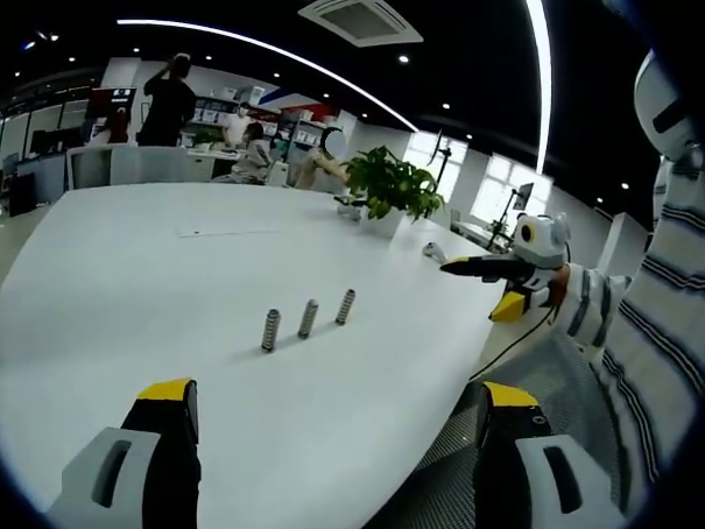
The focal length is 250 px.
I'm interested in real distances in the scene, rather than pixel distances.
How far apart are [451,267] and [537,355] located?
17.9cm

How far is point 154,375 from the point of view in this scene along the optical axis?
17.1cm

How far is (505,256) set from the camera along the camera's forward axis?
31.3 centimetres

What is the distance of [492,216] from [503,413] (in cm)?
583.3

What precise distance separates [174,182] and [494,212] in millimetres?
5705

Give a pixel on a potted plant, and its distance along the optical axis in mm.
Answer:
(396,184), 818 mm

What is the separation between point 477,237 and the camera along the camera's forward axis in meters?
3.177

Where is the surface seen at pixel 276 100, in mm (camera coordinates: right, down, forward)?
(-1813, -4042, 4869)

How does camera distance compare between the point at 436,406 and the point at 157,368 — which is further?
the point at 436,406

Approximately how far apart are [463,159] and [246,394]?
20.611 feet

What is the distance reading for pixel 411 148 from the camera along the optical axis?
580.3 centimetres

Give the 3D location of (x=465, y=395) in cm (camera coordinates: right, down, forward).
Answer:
(17.9, 20.3, 31.7)

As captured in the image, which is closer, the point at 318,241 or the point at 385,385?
the point at 385,385

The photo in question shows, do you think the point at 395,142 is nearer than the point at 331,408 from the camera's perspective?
No

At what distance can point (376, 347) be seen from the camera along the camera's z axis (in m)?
0.345

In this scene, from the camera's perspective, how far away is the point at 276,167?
2829 millimetres

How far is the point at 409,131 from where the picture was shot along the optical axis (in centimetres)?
576.3

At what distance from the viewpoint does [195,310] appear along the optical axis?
28.2 centimetres
